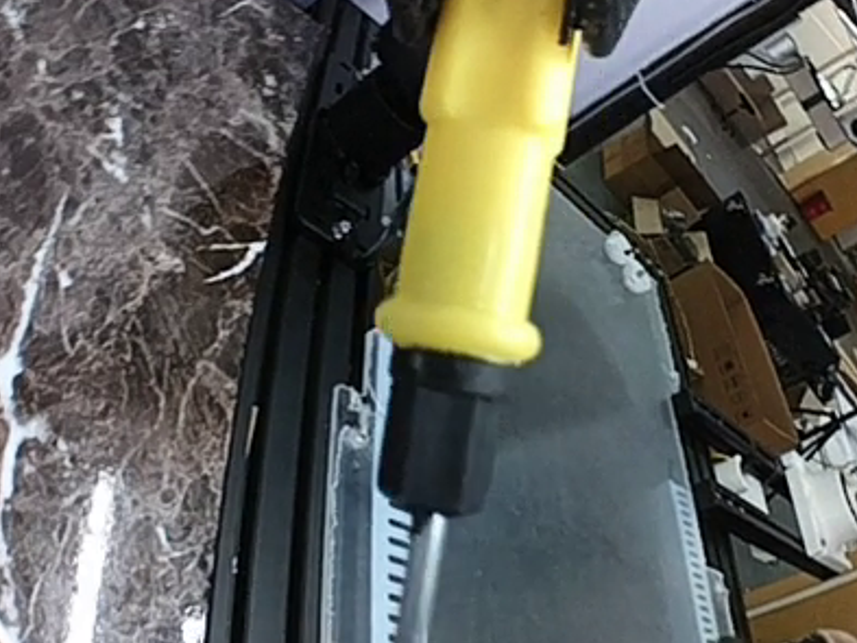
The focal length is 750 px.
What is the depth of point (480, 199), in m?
0.08
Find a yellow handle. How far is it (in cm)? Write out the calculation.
Location: (500, 75)
Edges: (433, 53), (571, 71)
Span in pixels = √((571 − 433)² + (71 − 53)²) = 139 px
Real span ≈ 1.5 cm
Distance from the camera = focal length × real span ÷ span in pixels = 750 × 1.5 ÷ 139 = 8.1 cm
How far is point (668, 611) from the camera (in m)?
0.57
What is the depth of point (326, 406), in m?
0.40
